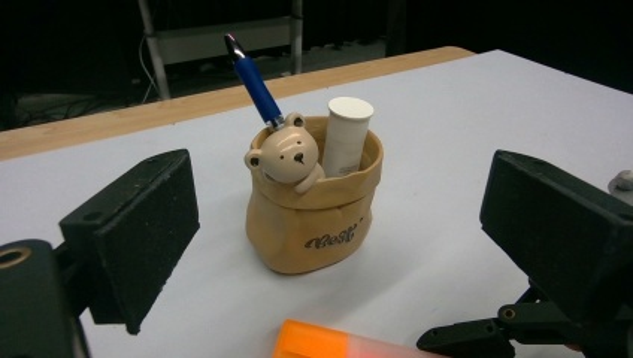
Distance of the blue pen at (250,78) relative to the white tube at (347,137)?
66 mm
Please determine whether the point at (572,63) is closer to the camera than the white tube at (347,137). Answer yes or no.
no
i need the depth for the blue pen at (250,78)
186 mm
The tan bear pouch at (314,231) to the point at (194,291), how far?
85 mm
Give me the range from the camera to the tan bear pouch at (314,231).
185 mm
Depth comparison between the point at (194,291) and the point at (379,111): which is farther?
the point at (379,111)
